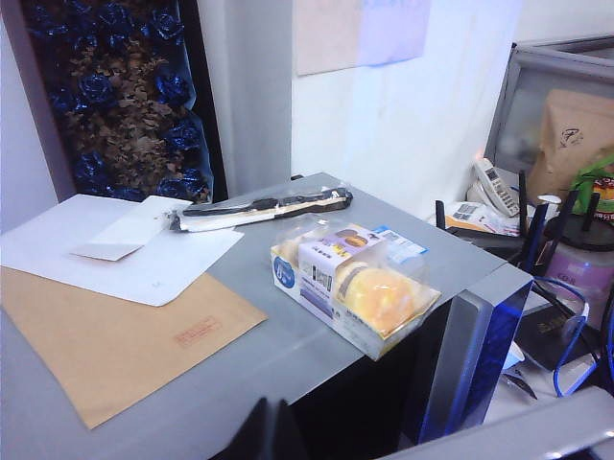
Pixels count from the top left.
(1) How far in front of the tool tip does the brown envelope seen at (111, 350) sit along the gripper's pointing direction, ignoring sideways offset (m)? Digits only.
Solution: 0.171
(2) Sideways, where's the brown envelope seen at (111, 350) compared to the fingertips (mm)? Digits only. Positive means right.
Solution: -140
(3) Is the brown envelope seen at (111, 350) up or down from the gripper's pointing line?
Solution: down
